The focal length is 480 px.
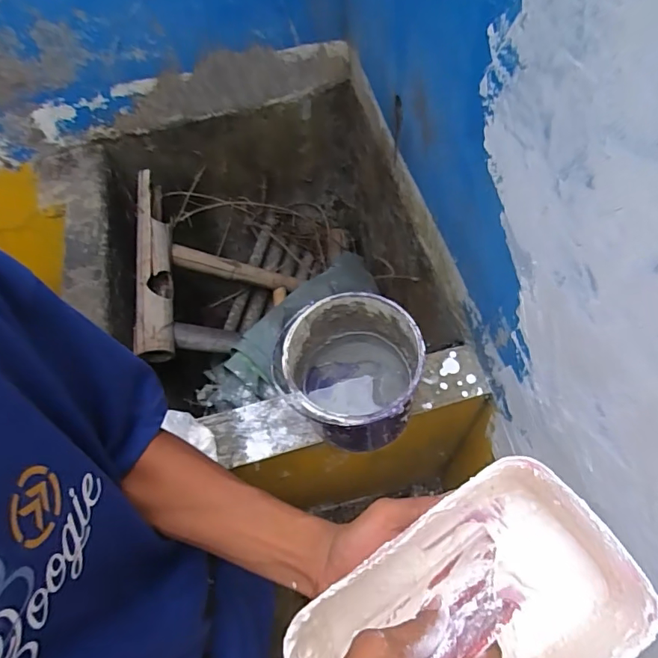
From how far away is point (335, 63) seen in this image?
1163 mm

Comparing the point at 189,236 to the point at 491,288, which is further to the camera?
the point at 189,236

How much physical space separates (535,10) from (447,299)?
52.9 centimetres

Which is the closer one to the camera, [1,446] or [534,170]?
[1,446]

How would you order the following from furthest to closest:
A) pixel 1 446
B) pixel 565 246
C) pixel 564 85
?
pixel 565 246, pixel 564 85, pixel 1 446

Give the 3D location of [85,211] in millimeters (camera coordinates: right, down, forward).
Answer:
(-545, -262, 1090)

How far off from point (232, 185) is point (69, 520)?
1.25 metres

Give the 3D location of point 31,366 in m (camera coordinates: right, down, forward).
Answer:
(-0.164, 0.021, 0.269)

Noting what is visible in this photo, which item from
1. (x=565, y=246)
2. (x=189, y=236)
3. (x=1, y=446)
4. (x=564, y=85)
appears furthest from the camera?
(x=189, y=236)

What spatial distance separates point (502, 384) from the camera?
0.73 meters

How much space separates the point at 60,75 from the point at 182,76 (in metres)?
0.25

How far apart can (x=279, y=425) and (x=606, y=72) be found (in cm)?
64.1

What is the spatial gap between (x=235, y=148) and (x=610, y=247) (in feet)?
3.68

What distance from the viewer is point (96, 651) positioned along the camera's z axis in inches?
12.00

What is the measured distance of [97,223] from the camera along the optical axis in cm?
107.8

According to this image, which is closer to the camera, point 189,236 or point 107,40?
point 107,40

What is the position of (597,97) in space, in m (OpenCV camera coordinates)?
(0.203, -0.175, 0.359)

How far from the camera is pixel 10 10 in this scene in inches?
35.73

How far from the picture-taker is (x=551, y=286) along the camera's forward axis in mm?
497

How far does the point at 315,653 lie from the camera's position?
0.30 m

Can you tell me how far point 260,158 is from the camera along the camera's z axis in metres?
1.36

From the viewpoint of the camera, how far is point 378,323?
731 millimetres

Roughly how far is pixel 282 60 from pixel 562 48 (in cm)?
89.0
